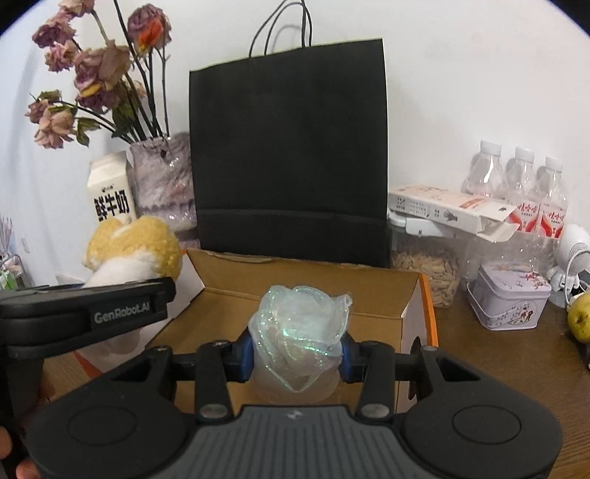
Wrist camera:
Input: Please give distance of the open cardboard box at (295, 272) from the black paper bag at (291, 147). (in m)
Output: 0.149 m
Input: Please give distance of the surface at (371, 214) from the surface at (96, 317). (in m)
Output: 0.267 m
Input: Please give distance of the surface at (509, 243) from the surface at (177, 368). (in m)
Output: 0.420 m
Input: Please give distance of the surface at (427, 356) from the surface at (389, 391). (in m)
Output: 0.026 m
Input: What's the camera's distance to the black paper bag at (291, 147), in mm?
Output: 285 mm
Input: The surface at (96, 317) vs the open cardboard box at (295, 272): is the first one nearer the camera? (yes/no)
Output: yes
